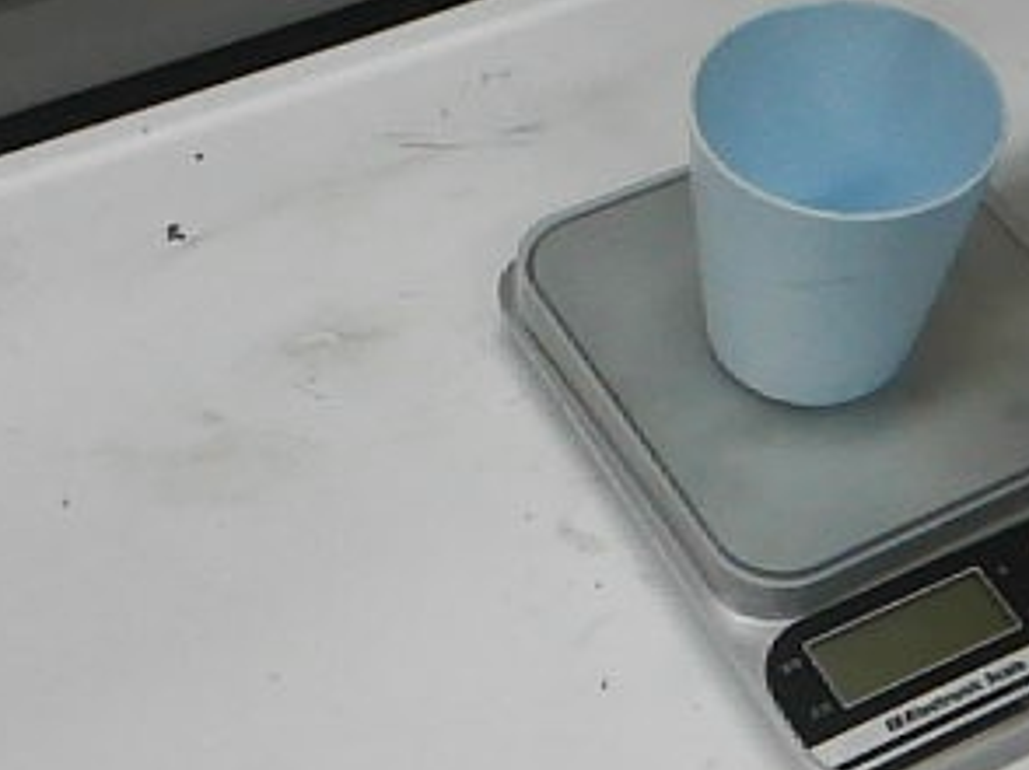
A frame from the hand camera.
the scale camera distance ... 0.449 m
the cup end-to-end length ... 0.100 m
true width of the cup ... 0.067 m
